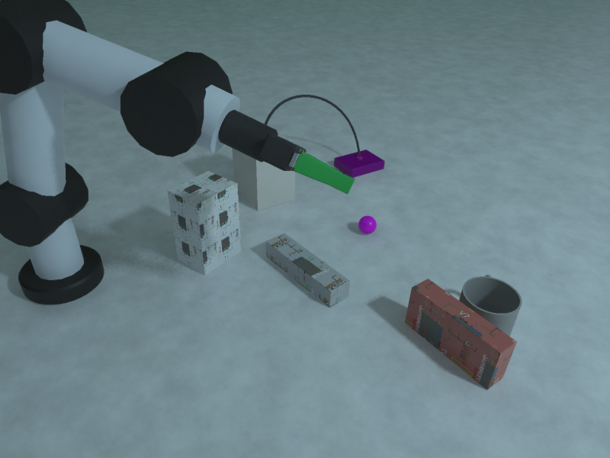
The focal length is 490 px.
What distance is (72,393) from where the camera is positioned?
70.5cm

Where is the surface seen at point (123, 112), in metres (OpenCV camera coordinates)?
(-0.231, -0.148, 0.617)

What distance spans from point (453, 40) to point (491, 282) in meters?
2.10

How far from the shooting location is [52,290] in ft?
2.74

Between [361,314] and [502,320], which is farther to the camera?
[361,314]

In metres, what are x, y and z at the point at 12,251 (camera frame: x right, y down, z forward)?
(-0.587, 0.045, 0.976)

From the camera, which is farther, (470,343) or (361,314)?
(361,314)

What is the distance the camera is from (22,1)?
61.7 cm

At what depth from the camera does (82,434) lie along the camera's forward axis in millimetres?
652

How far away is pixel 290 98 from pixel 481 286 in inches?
23.36

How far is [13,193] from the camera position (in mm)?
734

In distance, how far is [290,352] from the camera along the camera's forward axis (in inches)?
30.68

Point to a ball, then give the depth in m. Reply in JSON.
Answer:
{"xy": [367, 224], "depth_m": 1.034}

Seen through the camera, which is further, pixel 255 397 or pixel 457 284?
pixel 457 284

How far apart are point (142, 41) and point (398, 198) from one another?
1774 millimetres

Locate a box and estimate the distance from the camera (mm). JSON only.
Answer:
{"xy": [206, 221], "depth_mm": 876}

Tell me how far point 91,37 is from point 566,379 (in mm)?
840

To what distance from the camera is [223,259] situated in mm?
959

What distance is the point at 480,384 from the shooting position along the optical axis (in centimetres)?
73.5
